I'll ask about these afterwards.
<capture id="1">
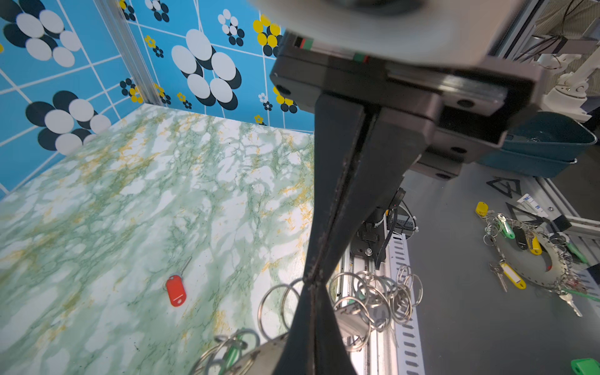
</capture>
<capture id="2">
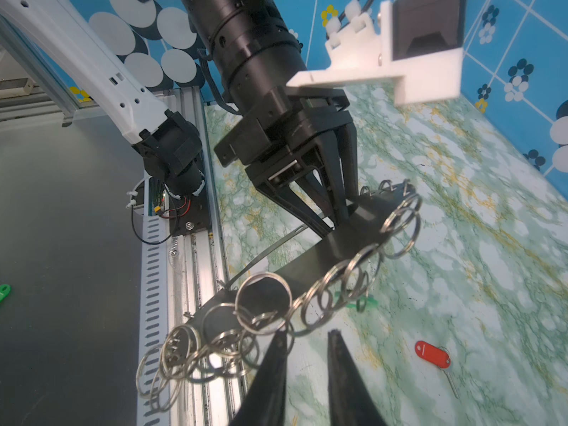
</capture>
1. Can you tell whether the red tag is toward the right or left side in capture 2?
right
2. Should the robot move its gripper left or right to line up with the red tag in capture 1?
left
